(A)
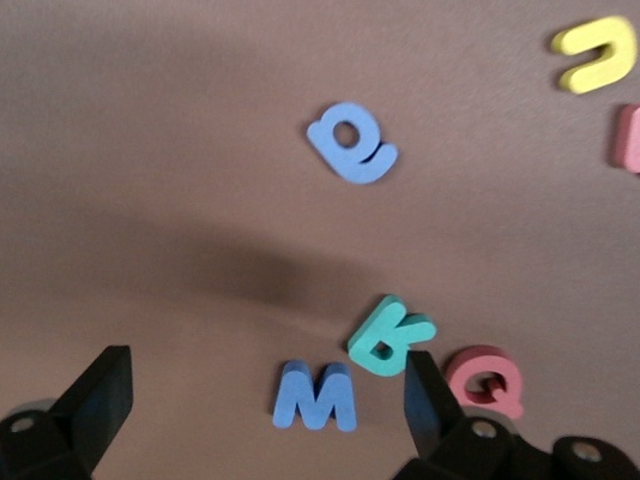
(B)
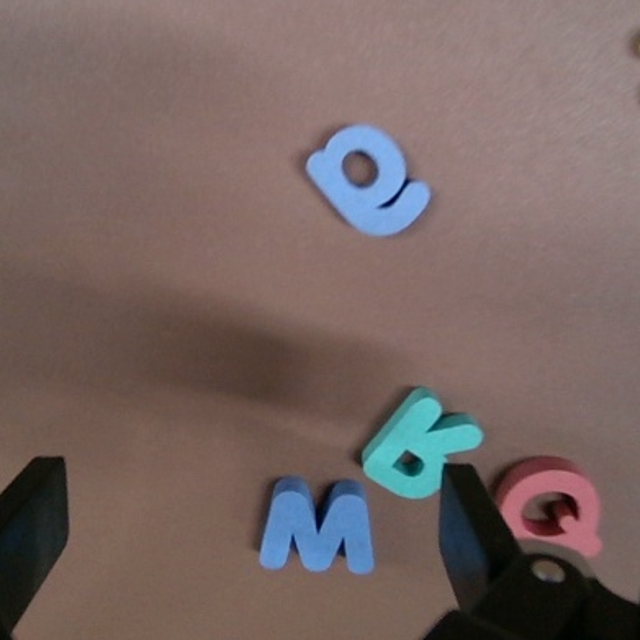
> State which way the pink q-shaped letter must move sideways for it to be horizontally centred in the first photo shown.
left
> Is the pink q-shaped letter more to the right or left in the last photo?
right
